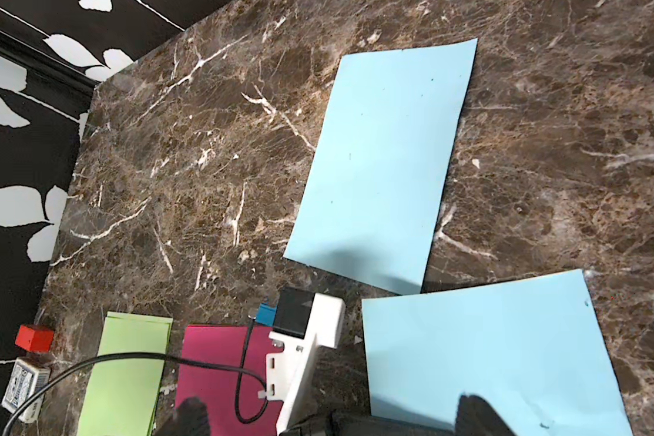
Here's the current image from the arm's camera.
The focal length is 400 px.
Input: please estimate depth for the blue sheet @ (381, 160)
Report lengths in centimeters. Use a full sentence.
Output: The z-distance from the camera to the blue sheet @ (381, 160) is 36.2 centimeters.
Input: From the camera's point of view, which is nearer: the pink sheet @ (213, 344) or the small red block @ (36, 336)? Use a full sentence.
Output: Between the pink sheet @ (213, 344) and the small red block @ (36, 336), the lens is nearest to the pink sheet.
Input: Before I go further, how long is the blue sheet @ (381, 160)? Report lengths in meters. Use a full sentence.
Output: The estimated length of the blue sheet @ (381, 160) is 0.209 meters.
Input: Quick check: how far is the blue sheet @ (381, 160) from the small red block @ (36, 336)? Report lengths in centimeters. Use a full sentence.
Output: In the real scene, the blue sheet @ (381, 160) and the small red block @ (36, 336) are separated by 59.2 centimeters, point to point.
